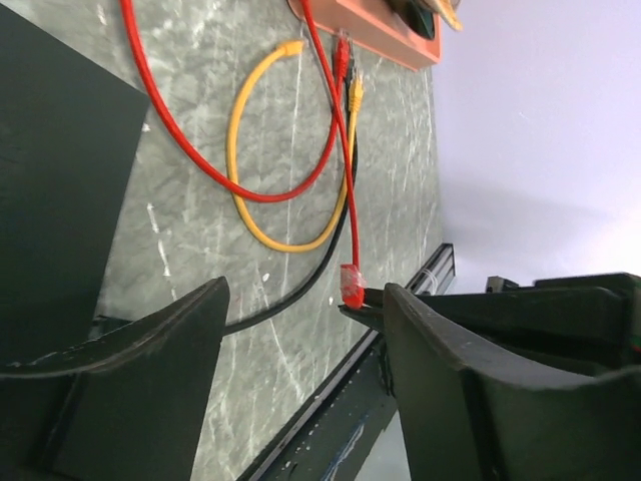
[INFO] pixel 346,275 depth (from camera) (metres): 0.182
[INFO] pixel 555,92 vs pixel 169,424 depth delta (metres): 0.538
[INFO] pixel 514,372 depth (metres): 0.067
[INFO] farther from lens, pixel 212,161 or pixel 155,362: pixel 212,161
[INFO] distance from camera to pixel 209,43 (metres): 0.257
